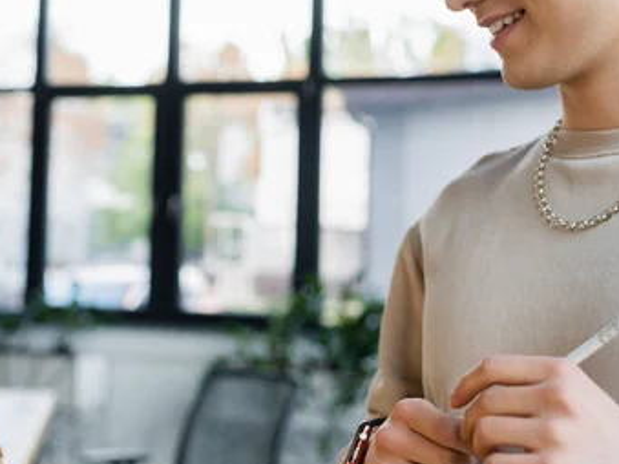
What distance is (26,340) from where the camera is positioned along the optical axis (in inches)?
184

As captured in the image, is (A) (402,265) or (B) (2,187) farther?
(B) (2,187)

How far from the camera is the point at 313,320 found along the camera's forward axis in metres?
4.16

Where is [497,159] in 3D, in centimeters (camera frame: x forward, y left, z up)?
(105, -21, 8)

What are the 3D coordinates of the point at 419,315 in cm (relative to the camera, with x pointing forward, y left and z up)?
(105, -12, -9)

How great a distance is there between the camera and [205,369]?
444 centimetres

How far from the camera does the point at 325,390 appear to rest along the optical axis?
4.19 meters

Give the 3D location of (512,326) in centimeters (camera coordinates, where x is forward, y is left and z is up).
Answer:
(88, -19, -9)

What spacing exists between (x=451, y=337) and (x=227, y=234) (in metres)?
3.67

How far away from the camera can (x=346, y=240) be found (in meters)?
4.39

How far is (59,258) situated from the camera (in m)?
4.79

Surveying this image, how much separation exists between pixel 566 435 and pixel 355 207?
12.3 ft

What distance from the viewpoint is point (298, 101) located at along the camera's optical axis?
14.4ft

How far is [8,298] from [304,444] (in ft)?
5.81

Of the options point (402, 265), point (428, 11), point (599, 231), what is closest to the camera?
point (599, 231)

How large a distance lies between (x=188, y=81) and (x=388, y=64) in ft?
3.24

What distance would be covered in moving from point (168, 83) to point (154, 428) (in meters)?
1.67

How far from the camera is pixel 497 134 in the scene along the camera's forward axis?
13.7ft

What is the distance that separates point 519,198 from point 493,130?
3314mm

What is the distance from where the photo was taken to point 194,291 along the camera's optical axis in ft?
15.0

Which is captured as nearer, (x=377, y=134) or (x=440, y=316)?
(x=440, y=316)

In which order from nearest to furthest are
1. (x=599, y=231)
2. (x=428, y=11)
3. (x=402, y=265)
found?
(x=599, y=231)
(x=402, y=265)
(x=428, y=11)
